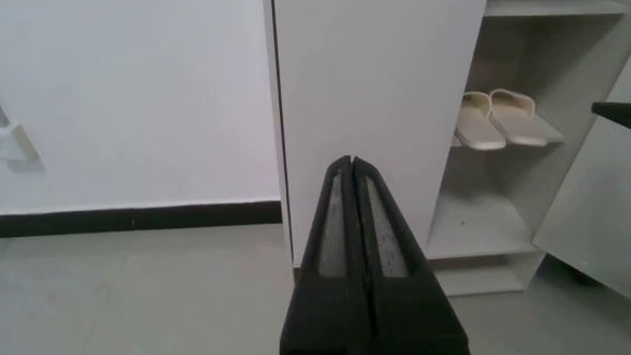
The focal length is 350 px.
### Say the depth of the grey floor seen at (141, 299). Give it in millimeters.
About 722 mm.

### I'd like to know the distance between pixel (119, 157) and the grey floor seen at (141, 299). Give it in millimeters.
Roughly 297 mm.

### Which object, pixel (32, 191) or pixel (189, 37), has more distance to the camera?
Pixel (32, 191), I'd say.

